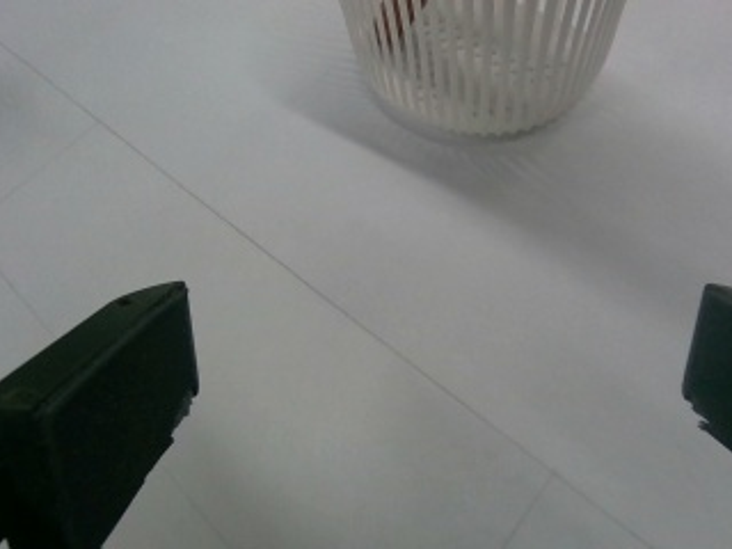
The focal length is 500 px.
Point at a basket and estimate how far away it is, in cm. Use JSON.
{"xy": [481, 60], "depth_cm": 19.8}
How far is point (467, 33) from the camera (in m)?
0.19
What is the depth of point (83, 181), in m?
0.27
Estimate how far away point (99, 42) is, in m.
0.33
